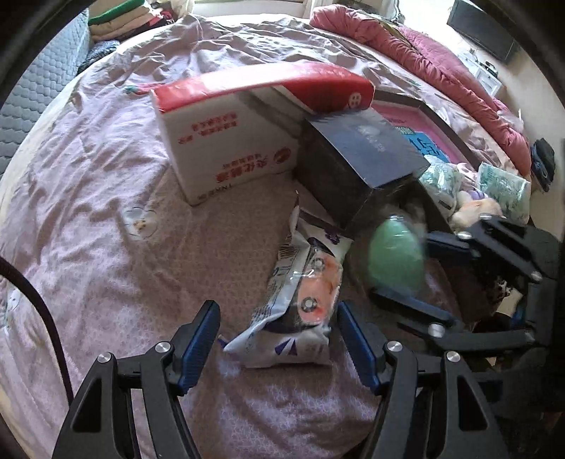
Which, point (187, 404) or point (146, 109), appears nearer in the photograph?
point (187, 404)

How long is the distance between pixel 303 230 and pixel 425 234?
83 mm

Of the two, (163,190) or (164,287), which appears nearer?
(164,287)

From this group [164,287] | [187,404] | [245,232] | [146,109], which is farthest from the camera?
[146,109]

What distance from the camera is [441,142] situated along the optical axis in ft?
0.845

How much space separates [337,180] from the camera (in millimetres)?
135

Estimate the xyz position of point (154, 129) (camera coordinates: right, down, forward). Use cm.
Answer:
(-14.3, -13.3, 18.8)

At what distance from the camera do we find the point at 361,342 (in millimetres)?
79

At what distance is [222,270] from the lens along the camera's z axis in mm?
135

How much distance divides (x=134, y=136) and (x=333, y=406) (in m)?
0.304

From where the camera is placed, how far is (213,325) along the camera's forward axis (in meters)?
0.102

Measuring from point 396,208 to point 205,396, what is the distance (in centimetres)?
18.3

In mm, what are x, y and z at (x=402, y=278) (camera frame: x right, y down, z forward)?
(69, 18, 108)

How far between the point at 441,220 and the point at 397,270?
83 mm

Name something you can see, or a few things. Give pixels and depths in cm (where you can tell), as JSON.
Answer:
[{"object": "bedsheet", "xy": [106, 198], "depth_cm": 14.0}, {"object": "red quilt", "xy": [424, 64]}, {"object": "red-and-white carton", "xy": [240, 141], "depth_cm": 13.0}]

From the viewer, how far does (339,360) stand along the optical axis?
113 millimetres

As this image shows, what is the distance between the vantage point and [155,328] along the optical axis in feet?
0.358

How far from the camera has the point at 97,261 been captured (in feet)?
0.379
